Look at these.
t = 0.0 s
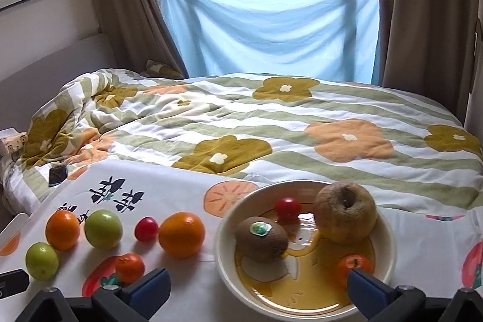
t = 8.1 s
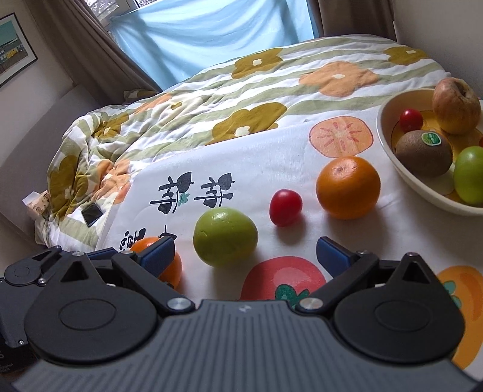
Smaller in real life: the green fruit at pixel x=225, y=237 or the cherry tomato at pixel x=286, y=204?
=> cherry tomato
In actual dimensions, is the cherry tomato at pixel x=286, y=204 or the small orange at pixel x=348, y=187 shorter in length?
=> cherry tomato
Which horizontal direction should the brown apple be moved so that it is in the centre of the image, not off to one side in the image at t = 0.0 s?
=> left
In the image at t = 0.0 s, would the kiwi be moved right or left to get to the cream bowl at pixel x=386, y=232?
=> right
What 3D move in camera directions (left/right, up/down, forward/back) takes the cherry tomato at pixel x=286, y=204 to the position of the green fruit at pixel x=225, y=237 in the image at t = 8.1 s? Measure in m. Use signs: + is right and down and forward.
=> -0.053, +0.024, -0.024
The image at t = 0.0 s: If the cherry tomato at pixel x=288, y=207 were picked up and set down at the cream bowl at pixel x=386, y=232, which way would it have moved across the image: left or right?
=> right
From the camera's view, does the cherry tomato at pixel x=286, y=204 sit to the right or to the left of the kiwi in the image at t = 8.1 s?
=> left
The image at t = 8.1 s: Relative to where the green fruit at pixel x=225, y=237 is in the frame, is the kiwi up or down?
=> up
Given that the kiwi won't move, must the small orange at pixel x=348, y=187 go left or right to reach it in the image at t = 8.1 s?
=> right
